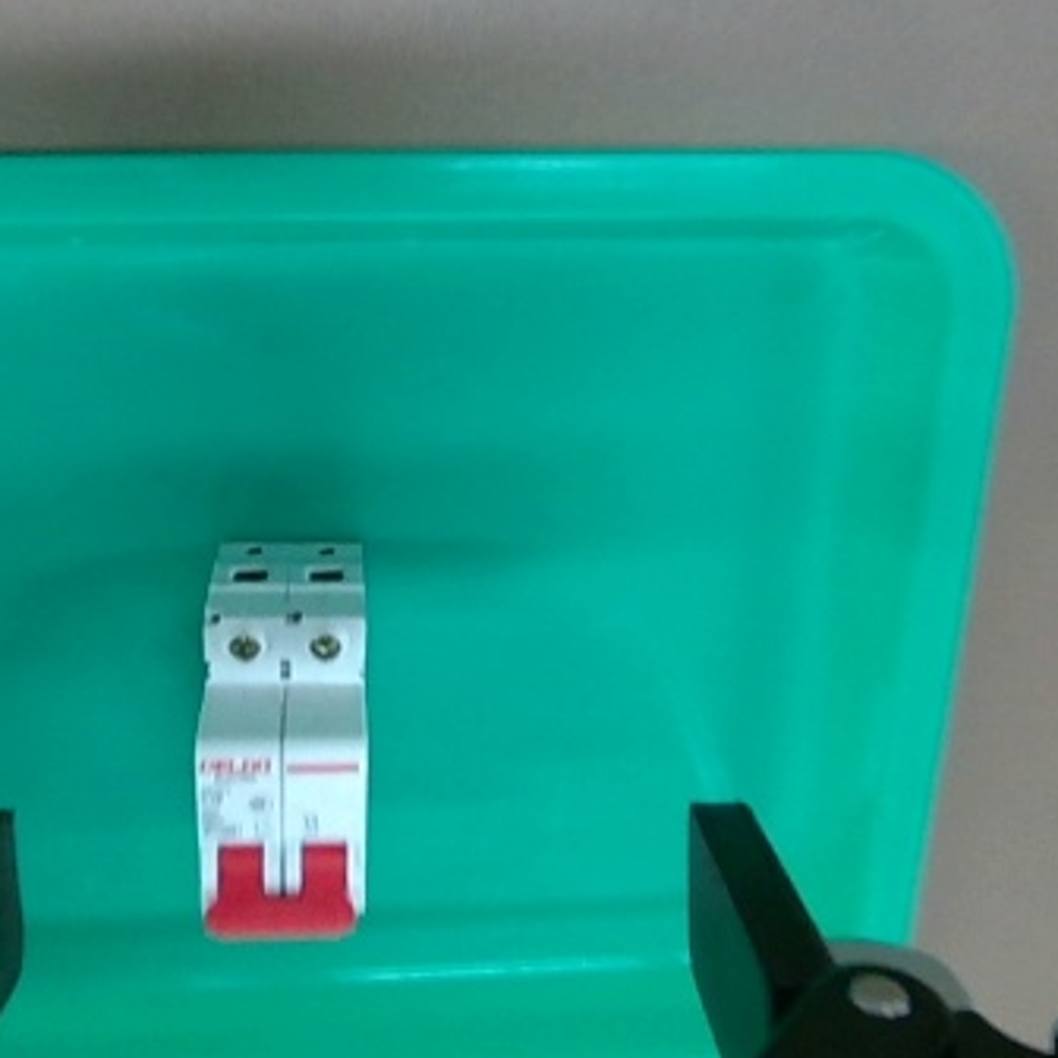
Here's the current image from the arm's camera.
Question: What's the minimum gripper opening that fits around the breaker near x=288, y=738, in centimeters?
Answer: 3.5 centimeters

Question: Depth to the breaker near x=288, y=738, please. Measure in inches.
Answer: 9.9 inches

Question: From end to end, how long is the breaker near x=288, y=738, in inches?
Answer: 3.5 inches

